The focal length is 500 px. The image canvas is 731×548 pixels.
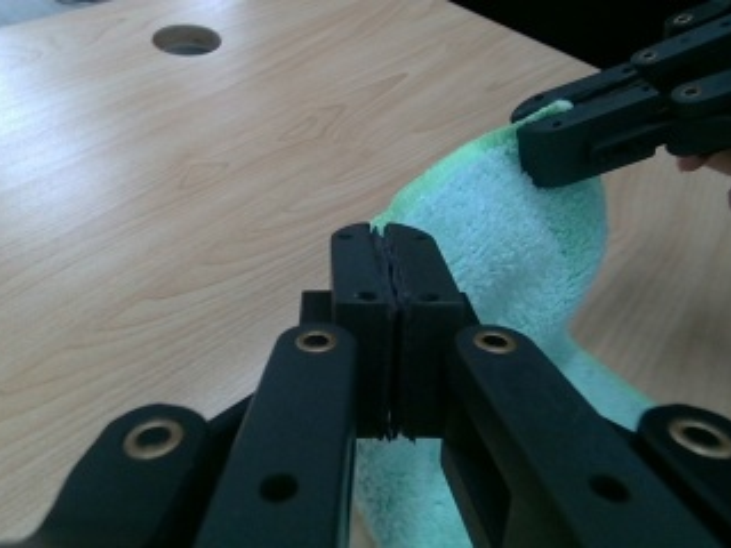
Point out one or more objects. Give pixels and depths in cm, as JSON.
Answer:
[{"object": "worktop", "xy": [90, 195], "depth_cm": 24.4}, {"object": "towel", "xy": [512, 245], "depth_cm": 15.9}]

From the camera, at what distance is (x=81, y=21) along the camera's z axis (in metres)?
0.353

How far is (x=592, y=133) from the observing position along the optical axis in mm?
155

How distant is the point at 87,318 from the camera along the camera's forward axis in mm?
200

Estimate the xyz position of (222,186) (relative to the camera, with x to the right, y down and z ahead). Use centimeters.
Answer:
(-7.7, -4.7, 26.3)

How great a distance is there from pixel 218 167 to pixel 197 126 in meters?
0.041

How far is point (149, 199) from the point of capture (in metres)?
0.249

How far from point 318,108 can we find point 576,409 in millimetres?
297

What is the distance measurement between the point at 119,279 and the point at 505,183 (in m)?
0.166

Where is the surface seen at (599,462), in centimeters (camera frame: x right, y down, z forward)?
(2.5, 2.0, 5.4)

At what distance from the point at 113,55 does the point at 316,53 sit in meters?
0.143

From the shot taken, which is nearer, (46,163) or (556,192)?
(556,192)

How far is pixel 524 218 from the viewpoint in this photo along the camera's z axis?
0.533 ft

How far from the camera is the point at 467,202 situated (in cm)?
15.4

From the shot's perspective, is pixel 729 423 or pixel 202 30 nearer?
pixel 729 423

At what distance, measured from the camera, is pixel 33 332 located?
19.2 cm

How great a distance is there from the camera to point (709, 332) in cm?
25.1

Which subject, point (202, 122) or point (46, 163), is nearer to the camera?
point (46, 163)
